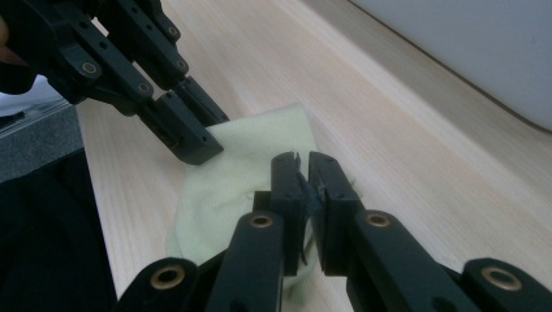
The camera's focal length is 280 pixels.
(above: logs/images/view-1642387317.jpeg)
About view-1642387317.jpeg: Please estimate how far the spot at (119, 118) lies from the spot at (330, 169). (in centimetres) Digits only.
18.3
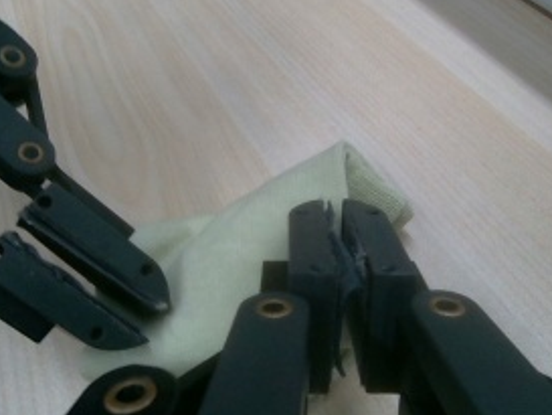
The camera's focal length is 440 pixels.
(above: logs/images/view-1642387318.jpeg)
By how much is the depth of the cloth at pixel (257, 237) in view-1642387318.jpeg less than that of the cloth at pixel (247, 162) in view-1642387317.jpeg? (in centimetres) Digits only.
5.5
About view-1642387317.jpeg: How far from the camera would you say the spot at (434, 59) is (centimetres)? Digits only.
20.0
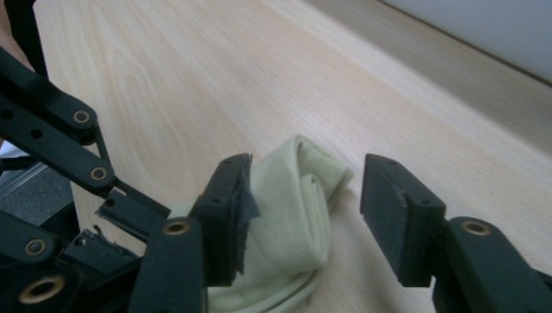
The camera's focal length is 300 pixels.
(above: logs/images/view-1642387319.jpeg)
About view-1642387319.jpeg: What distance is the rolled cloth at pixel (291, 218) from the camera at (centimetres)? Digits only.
8.6
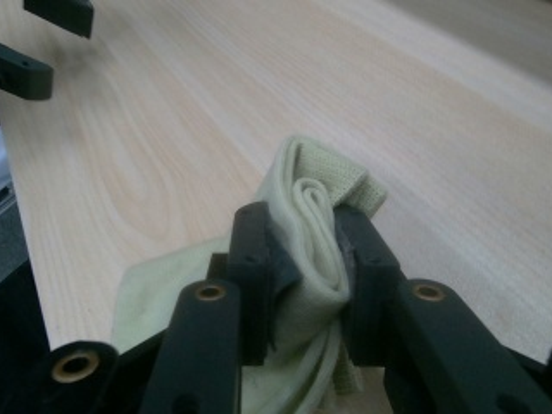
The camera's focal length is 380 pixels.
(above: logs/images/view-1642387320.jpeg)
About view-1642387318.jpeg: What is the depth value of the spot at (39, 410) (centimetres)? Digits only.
13.5
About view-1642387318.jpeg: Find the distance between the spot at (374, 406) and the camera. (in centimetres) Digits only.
11.7
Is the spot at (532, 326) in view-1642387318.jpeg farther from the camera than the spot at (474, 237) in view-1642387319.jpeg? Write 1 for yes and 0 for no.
1
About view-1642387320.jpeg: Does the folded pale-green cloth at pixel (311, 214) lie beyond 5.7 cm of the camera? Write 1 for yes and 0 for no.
1
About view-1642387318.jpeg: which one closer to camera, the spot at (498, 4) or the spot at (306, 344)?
spot at (306, 344)
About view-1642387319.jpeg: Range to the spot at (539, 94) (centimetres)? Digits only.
13.9
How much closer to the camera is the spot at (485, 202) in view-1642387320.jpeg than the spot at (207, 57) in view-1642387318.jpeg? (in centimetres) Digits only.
7.5
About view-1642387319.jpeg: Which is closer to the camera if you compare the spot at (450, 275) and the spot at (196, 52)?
spot at (450, 275)
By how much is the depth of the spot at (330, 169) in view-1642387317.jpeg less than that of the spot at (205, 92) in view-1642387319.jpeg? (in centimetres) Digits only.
12.2
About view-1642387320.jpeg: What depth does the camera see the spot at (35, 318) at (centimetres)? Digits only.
28.4
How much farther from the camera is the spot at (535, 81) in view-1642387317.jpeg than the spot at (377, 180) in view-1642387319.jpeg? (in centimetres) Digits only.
5.5
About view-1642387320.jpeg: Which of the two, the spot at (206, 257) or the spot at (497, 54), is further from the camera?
spot at (497, 54)
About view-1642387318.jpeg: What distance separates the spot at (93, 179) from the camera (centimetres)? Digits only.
17.6
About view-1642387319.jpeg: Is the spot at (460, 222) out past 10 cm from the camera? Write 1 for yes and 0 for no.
0
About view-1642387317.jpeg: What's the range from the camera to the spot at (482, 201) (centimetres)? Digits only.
14.4
